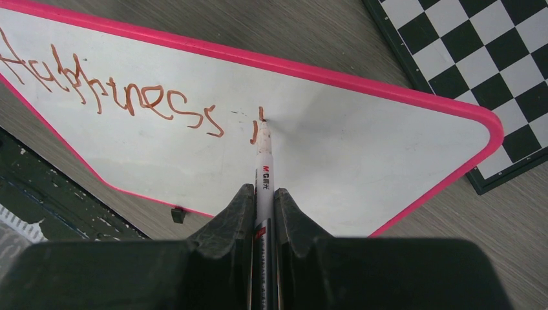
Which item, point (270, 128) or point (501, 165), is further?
point (501, 165)

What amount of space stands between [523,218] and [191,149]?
43.1 cm

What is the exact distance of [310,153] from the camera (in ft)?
0.651

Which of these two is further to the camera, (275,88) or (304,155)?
(304,155)

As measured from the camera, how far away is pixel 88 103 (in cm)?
21.8

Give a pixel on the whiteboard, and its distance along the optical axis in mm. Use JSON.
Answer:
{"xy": [362, 161], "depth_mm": 192}

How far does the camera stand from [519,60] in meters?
0.314

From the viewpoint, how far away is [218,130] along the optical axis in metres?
0.204

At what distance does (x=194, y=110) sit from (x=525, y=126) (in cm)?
37.9

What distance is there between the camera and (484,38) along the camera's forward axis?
31.3 centimetres

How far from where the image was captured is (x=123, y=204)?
422 mm

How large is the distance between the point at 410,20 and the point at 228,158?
266 mm

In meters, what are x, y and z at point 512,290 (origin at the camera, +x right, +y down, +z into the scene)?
(0.336, 0.183, 0.384)

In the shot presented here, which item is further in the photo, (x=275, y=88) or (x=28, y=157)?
(x=28, y=157)

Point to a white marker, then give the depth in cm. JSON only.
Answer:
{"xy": [263, 165], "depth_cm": 14.6}

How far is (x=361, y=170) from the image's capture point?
0.657 ft

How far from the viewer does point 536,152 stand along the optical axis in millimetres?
331

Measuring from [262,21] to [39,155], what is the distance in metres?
0.387

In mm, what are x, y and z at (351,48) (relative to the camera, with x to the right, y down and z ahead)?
(102, -138, 351)
